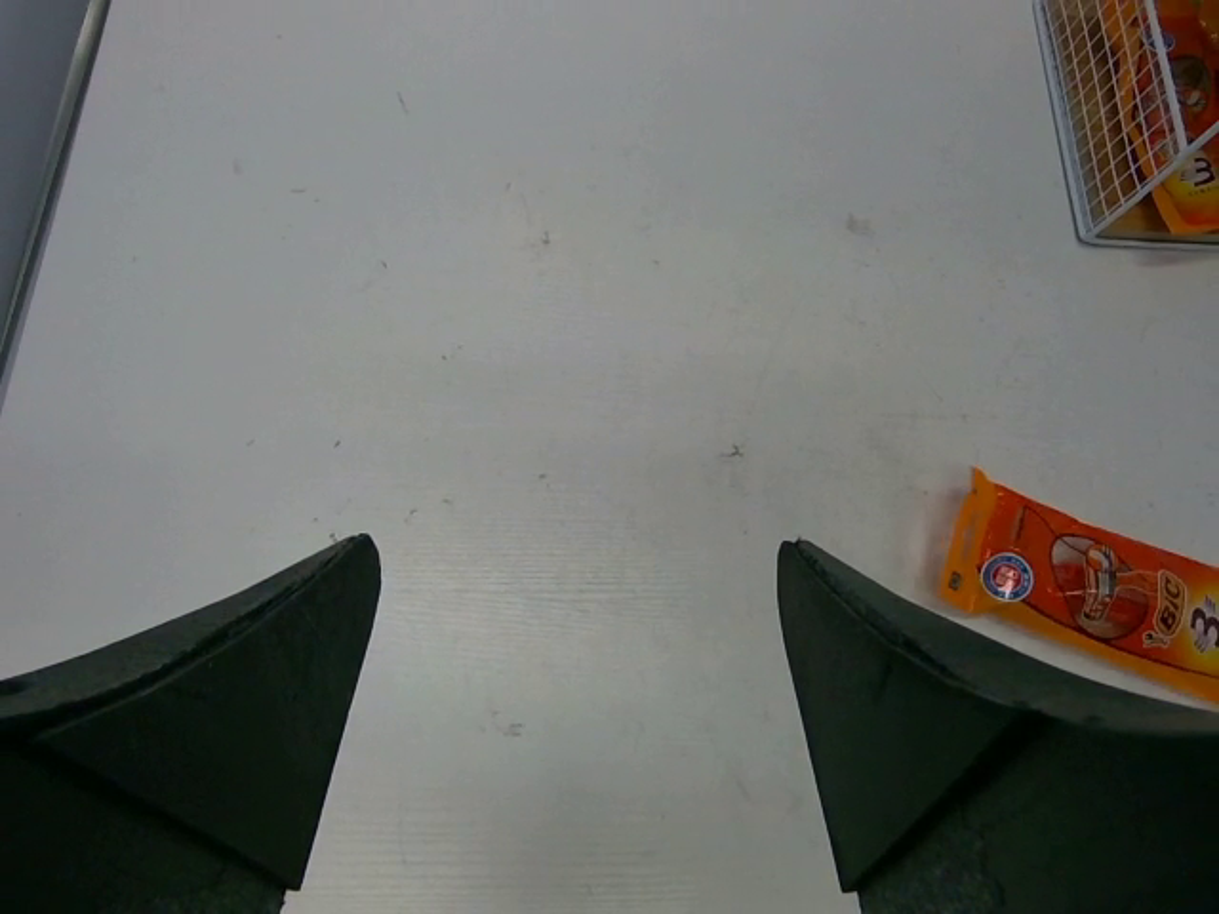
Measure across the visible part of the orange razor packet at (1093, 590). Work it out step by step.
Actual size ≈ 6.4 cm
Opposite edges: (1073, 647), (1114, 534)
Apparent size = √((1114 - 1073)² + (647 - 534)²) = 120 px
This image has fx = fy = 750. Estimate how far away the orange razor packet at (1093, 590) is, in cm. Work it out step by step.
Distance = focal length × actual size / apparent size = 750 × 6.4 / 120 = 40.0 cm
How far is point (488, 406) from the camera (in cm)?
41.4
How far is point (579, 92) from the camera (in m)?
0.477
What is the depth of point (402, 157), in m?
0.456
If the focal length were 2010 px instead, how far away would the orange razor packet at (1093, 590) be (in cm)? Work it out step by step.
Distance = focal length × actual size / apparent size = 2010 × 6.4 / 120 = 107.2 cm
